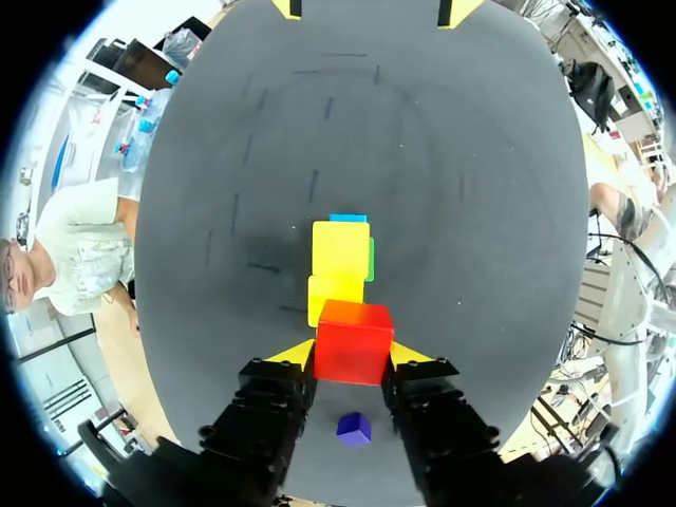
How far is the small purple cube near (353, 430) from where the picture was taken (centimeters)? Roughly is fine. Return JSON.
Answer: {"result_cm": 20}
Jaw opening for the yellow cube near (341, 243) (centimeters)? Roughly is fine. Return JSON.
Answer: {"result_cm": 3}
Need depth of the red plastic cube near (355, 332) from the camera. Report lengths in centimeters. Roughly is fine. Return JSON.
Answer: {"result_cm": 9}
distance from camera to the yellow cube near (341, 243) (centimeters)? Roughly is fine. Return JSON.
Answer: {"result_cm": 12}
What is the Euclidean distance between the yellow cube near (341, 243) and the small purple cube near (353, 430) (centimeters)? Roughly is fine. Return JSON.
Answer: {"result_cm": 22}
